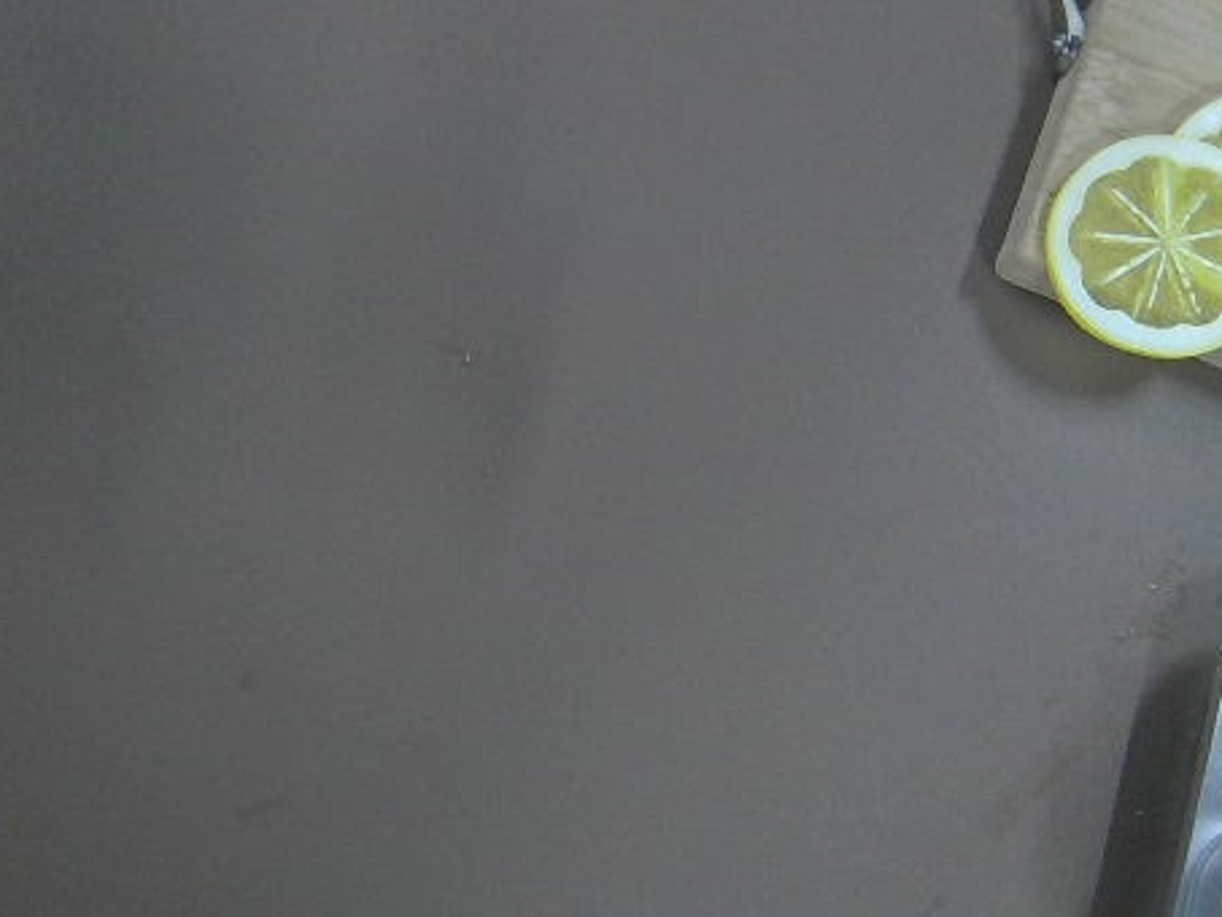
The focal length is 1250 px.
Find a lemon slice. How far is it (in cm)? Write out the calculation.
Location: (1166, 241)
Opposite edges: (1162, 136), (1162, 357)
Apparent size = 357 − 136 = 221 px
Real size ≈ 5.7 cm
Distance = focal length × real size / apparent size = 1250 × 5.7 / 221 = 32.2 cm
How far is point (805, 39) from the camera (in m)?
0.344
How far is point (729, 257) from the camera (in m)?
0.335
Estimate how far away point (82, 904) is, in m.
0.305
